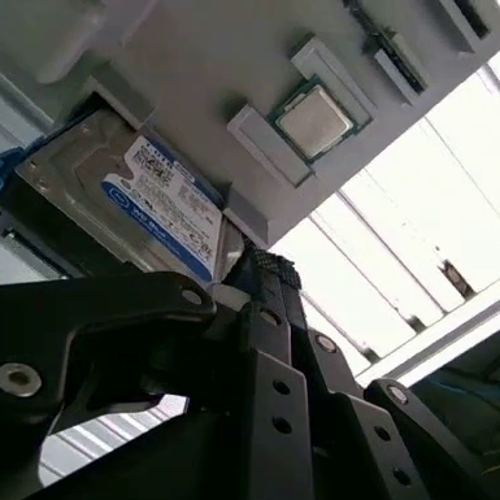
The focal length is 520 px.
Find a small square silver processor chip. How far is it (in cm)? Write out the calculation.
Location: (314, 122)
Opposite edges: (295, 100), (334, 145)
Size in pixels = √((334 - 295)² + (145 - 100)²) = 60 px
Physical size ≈ 3.3 cm
Depth = focal length × physical size / size in pixels = 520 × 3.3 / 60 = 28.6 cm
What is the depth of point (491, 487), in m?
0.102
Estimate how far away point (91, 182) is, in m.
0.190
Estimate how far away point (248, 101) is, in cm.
28.3
